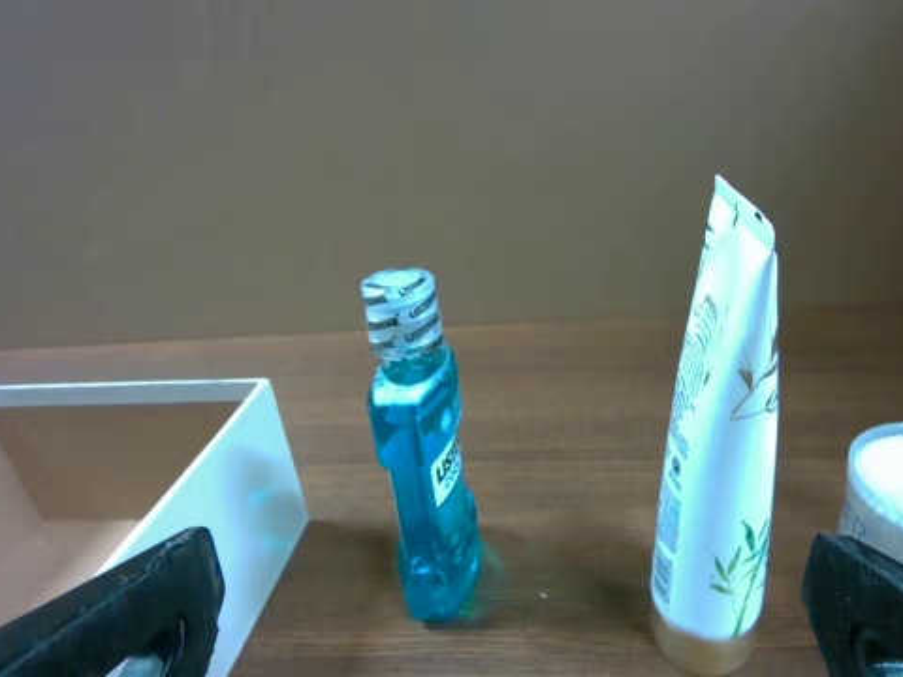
If you read the photo like a line of English text, does the tube come after or before the middle?
after

Hooking the tube and towing it leftward across the picture would take it which way, away from the centre or toward the centre?
toward the centre

